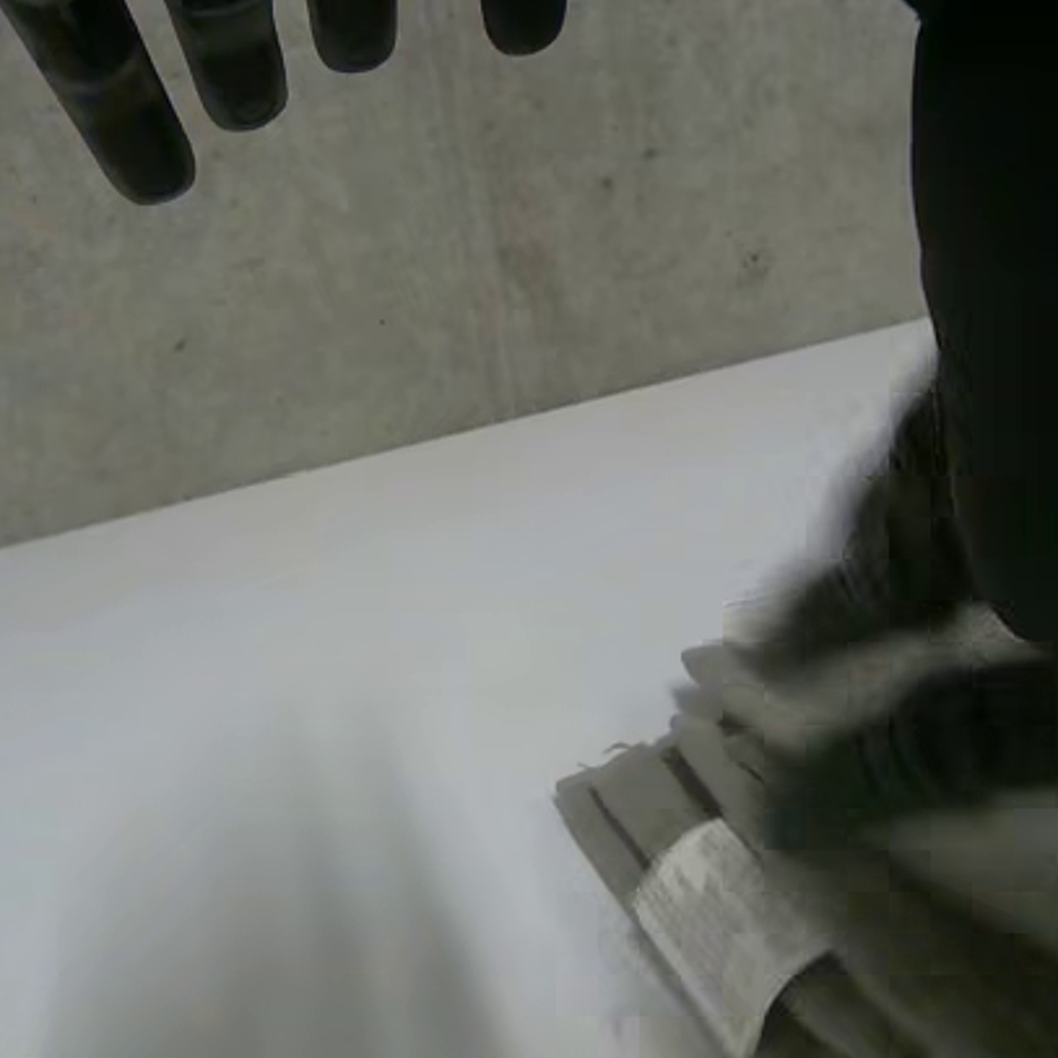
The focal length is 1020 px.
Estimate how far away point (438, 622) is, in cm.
47.7
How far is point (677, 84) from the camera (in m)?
0.731
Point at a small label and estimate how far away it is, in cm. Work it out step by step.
Location: (731, 934)
Opposite edges: (659, 861), (776, 994)
Size in the image = √((776 - 659)² + (994 - 861)²) = 177 px
Actual size ≈ 4.1 cm
Depth = focal length · actual size / size in the image = 1020 · 4.1 / 177 = 23.6 cm
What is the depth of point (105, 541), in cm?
62.0
